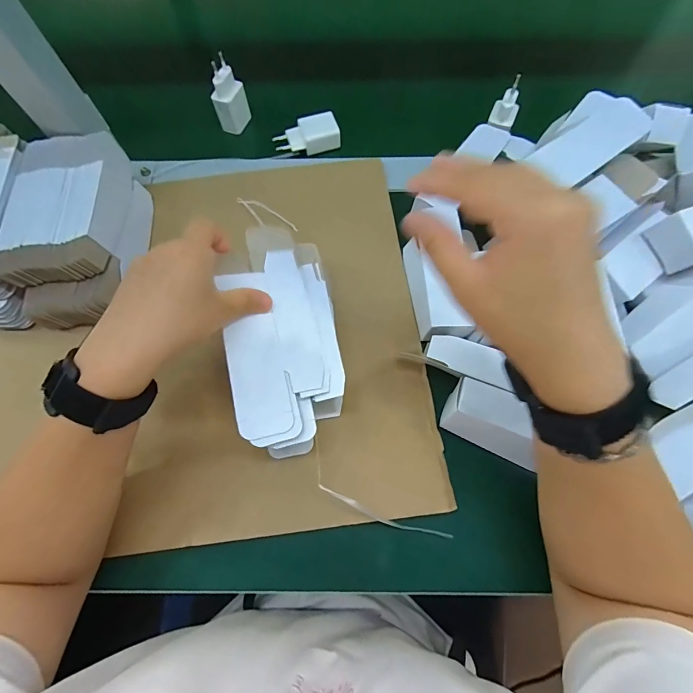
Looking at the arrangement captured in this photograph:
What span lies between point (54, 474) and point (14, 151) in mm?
321

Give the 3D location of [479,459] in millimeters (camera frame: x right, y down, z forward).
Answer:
(114, 97, 311)

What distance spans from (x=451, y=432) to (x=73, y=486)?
0.925 feet

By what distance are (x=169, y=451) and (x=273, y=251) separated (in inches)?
7.83

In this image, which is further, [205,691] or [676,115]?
[676,115]

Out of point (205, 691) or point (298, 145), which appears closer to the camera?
point (205, 691)

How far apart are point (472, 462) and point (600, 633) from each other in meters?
0.128

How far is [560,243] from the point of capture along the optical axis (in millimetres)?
147

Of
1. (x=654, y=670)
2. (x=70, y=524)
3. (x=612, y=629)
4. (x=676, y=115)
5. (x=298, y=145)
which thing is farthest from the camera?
(x=298, y=145)

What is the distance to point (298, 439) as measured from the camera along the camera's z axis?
0.279 meters

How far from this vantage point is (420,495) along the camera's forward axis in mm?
304

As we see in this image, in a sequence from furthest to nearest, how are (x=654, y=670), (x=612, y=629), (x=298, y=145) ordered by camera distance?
1. (x=298, y=145)
2. (x=612, y=629)
3. (x=654, y=670)

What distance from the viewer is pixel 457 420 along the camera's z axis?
0.323 metres

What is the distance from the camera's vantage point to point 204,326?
245mm

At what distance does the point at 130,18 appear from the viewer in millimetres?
604

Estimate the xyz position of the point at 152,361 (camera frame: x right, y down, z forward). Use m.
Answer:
(-0.120, 0.009, 0.224)

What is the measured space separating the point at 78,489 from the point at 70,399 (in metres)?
0.063

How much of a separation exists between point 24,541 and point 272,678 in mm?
167

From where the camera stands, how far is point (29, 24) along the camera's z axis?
1.044 ft

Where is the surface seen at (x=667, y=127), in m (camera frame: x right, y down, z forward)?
(0.302, -0.206, 0.341)

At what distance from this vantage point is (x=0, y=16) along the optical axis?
11.52 inches

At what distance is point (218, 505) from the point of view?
0.310 m

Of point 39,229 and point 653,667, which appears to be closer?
point 653,667
